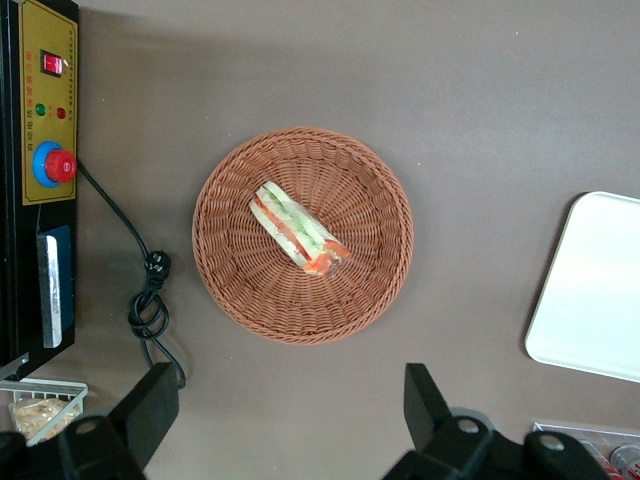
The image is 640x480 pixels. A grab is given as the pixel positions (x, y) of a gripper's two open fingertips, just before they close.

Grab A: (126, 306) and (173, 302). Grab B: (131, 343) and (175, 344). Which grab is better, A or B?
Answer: A

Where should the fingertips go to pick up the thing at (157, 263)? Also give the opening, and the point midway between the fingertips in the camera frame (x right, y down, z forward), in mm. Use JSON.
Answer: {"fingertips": [[127, 297], [172, 298]], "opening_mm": 70, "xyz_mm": [-264, 81, 590]}

